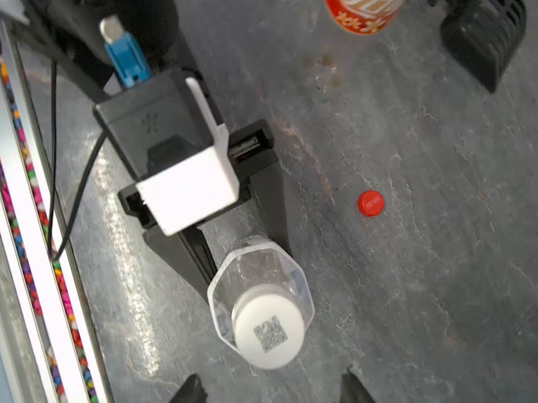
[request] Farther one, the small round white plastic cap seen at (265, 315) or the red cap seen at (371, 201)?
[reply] The red cap
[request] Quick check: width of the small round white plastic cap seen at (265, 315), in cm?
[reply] 2.9 cm
